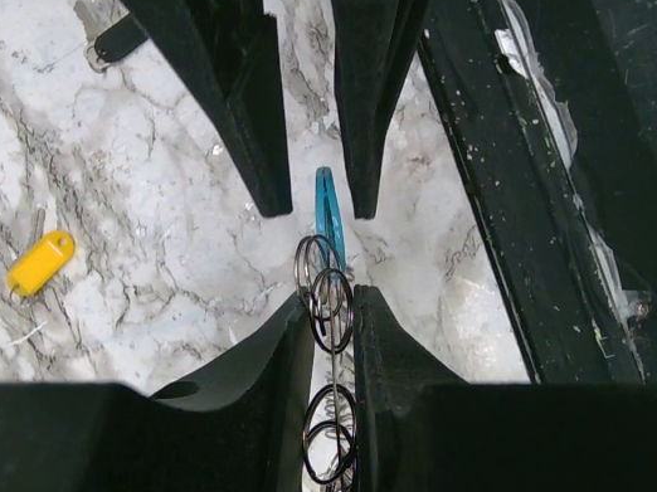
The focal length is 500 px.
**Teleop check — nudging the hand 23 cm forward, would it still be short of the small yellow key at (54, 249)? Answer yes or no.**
No.

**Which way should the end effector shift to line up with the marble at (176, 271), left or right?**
Left.

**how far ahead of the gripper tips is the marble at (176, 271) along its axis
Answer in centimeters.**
10.9 cm.

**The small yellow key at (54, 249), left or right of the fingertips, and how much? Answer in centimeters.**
18.9 cm left.

